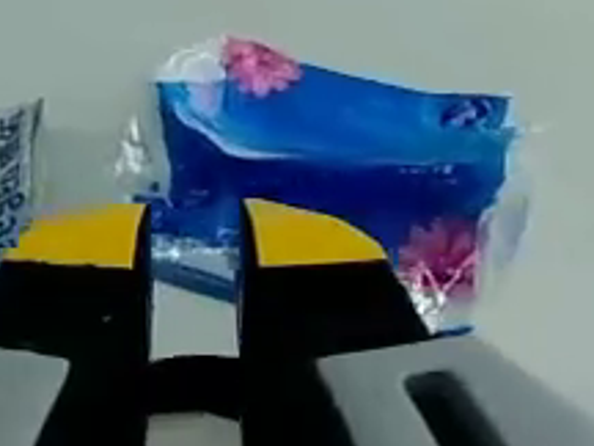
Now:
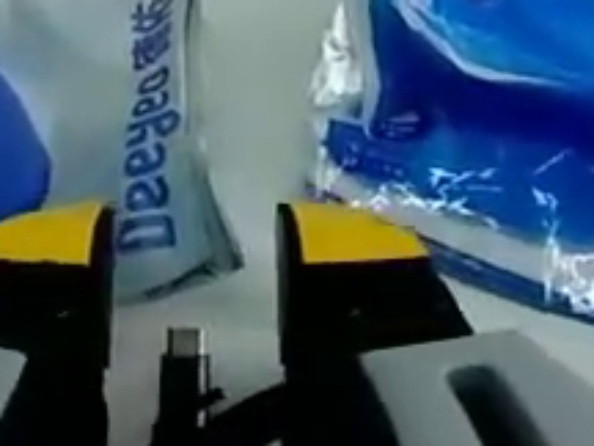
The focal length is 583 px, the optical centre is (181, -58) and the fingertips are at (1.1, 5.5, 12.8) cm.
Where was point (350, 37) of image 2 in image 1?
[143, 135]
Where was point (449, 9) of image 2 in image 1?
[235, 108]
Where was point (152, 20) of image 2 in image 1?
[10, 131]
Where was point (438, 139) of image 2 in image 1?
[224, 204]
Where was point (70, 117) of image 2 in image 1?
out of view
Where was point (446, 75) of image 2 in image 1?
[220, 158]
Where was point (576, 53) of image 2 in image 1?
[342, 131]
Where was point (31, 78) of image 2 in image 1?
out of view
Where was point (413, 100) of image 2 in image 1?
[203, 177]
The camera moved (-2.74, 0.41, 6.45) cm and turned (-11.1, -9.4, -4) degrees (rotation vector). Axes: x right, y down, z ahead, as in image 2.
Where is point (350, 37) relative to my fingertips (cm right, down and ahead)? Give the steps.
In image 1: (143, 135)
Lens distortion: too large to triangulate
Depth by eye ≈ 15.2 cm
Right of the camera ≈ 4.6 cm
Down from the camera ≈ 2.6 cm
From the fingertips = (right, down, depth) − fingertips = (4.6, 2.6, 15.2) − (1.1, 5.5, 12.8) = (3.5, -2.9, 2.4) cm
Between the fingers? no
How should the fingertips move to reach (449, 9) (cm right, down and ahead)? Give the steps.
In image 1: (235, 108)
Lens distortion: too large to triangulate
Depth by eye ≈ 16.8 cm
Right of the camera ≈ 8.4 cm
Down from the camera ≈ 2.1 cm
From the fingertips = (right, down, depth) − fingertips = (8.4, 2.1, 16.8) − (1.1, 5.5, 12.8) = (7.3, -3.4, 4.0) cm
Between the fingers? no
